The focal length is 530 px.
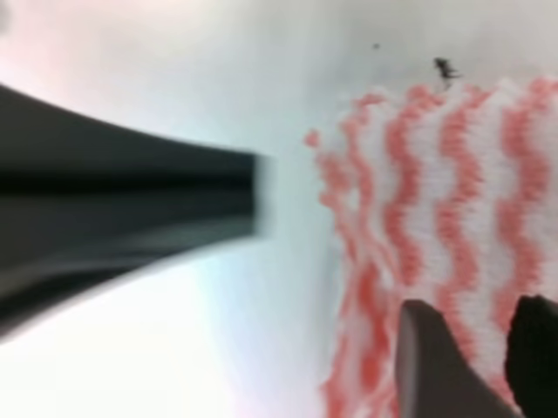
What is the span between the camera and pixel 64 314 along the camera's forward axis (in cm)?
21.1

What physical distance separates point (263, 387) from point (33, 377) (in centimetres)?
10.5

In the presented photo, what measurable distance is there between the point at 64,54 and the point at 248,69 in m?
0.072

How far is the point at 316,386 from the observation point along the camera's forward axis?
17.2 cm

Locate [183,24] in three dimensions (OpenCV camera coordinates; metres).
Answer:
(-0.027, -0.064, 0.171)

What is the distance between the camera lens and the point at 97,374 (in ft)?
0.686

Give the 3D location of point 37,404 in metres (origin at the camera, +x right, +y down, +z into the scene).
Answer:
(-0.098, 0.076, 0.225)

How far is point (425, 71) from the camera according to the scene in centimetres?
14.6

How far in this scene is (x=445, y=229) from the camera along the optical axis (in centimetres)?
13.8

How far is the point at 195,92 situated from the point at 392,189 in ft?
0.239

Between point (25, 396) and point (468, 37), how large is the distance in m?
0.216

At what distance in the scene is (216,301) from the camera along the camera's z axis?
7.23 inches

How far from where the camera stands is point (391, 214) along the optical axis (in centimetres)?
14.3

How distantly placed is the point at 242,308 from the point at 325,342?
1.23 inches

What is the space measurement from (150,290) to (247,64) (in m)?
0.087

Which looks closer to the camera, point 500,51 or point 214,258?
point 500,51

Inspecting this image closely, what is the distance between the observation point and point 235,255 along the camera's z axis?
177 millimetres

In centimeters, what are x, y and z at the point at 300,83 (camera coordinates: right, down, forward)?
(0.9, -4.2, 15.9)

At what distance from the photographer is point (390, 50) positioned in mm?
149

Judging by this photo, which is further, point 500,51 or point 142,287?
point 142,287
